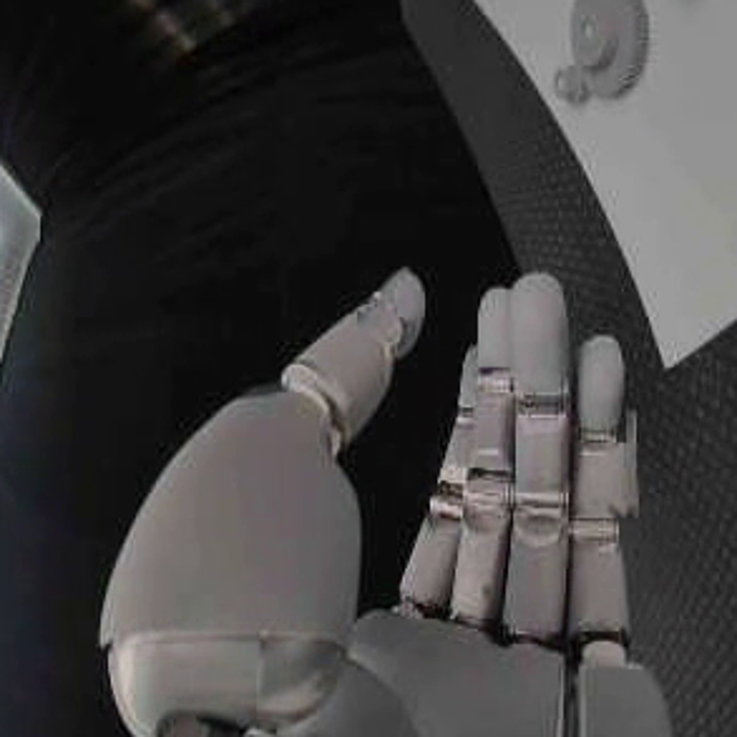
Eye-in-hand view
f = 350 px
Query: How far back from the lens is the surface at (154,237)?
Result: 943 millimeters.
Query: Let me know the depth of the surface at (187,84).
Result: 1065 millimeters.
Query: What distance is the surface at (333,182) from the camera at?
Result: 805 millimeters.
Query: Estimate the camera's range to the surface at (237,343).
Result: 741 millimeters.
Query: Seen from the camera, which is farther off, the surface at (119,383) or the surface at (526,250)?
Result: The surface at (119,383).
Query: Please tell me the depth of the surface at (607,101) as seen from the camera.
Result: 158 millimeters.
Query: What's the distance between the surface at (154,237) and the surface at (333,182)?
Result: 596 millimeters.
